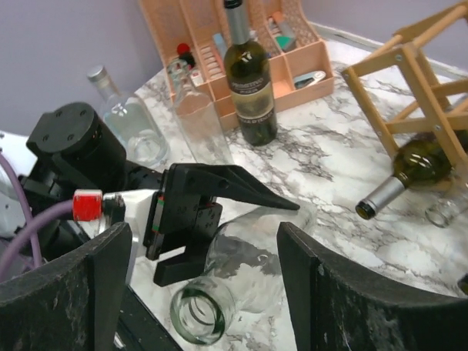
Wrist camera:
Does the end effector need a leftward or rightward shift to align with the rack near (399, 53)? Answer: right
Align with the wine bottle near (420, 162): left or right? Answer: right
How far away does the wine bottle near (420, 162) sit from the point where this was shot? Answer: ~46.5 cm
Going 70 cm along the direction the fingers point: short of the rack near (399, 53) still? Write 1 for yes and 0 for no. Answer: 0
